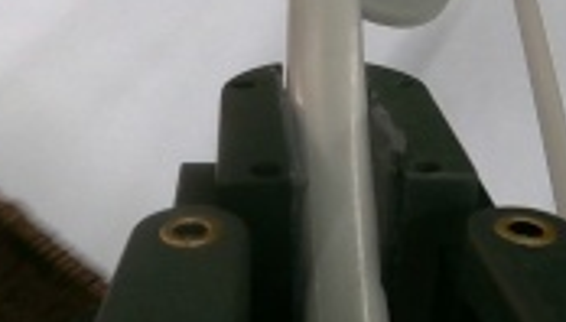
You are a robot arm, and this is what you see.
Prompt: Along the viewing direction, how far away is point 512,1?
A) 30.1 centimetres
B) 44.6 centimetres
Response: B) 44.6 centimetres

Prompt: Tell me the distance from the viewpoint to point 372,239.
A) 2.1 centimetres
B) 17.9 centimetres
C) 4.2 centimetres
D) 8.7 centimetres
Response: D) 8.7 centimetres

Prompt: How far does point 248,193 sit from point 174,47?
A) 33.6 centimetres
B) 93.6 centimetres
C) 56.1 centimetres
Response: A) 33.6 centimetres

